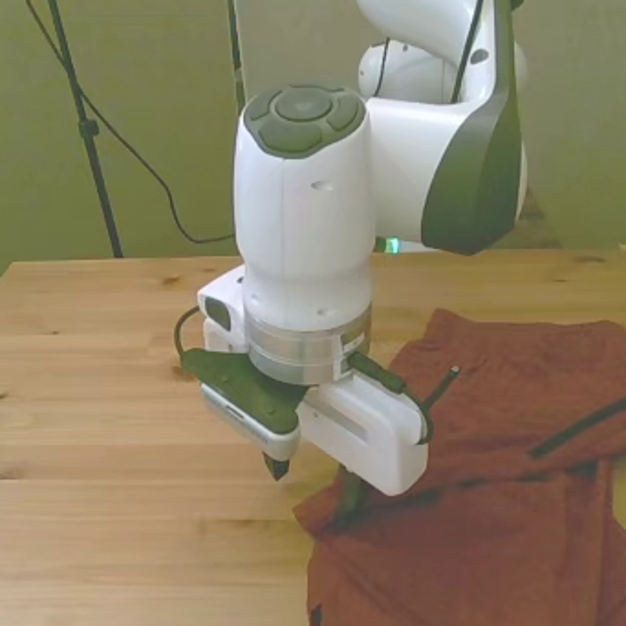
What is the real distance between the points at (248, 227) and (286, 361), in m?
0.10
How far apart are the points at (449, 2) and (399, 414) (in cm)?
32.1
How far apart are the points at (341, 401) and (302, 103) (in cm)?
19.5
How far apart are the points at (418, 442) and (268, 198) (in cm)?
19.8
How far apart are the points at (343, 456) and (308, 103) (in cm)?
24.7
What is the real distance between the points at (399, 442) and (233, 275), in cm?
17.6
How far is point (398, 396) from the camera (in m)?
0.46
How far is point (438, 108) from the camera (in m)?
0.48
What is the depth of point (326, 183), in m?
0.39
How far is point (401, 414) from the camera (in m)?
0.47
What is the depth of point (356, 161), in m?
0.40
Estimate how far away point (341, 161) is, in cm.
39.5
